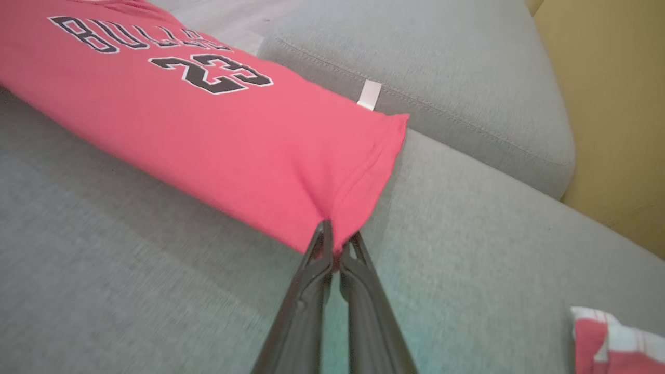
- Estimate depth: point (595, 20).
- 54.9 centimeters
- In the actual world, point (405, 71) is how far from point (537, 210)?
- 26.1 centimeters
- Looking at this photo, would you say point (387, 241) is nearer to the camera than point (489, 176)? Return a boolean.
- true
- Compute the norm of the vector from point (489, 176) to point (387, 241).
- 15.6 centimeters
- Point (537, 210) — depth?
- 23.4 centimeters
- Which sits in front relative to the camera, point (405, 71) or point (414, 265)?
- point (414, 265)
